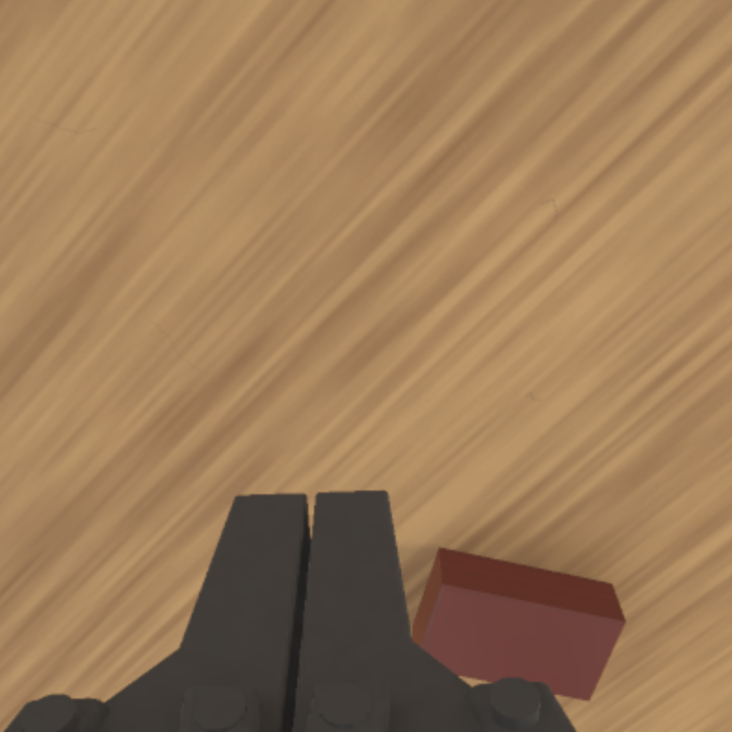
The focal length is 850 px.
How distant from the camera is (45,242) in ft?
0.746

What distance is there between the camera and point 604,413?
246 millimetres

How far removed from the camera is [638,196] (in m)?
0.218

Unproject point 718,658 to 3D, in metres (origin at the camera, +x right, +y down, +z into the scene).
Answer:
(0.117, 0.097, 0.285)

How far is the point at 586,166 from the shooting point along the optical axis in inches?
8.45

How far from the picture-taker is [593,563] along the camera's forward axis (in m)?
0.269

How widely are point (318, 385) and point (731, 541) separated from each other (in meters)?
0.138

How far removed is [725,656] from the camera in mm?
285

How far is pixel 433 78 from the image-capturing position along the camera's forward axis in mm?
206

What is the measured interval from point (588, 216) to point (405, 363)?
6.4 centimetres

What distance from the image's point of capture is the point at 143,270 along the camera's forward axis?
23.0 centimetres

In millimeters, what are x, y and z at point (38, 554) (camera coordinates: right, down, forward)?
(-102, 59, 272)

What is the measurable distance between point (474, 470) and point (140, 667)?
0.133 m

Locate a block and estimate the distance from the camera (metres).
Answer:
(517, 623), 0.256 metres
